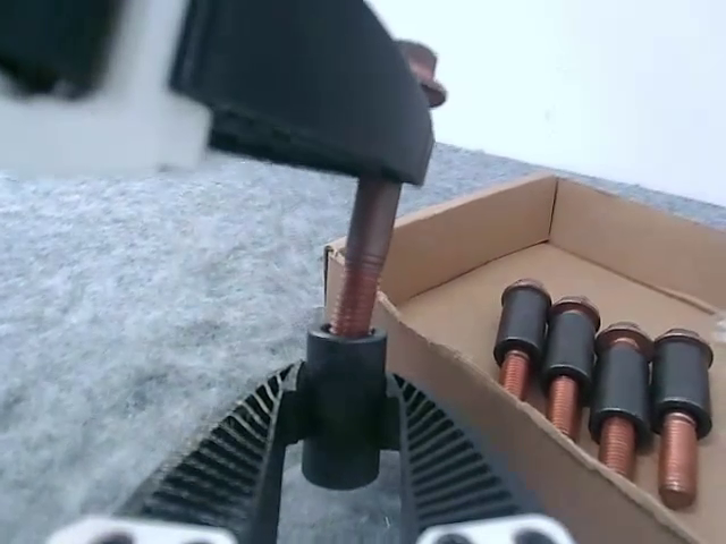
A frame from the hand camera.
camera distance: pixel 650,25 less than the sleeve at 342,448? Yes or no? No
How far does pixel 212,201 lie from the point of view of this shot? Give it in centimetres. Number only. 32.8
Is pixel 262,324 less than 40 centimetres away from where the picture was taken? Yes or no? Yes
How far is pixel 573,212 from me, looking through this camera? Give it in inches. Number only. 10.9
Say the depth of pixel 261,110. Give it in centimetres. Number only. 5.7
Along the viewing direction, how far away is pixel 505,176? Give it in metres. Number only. 0.393
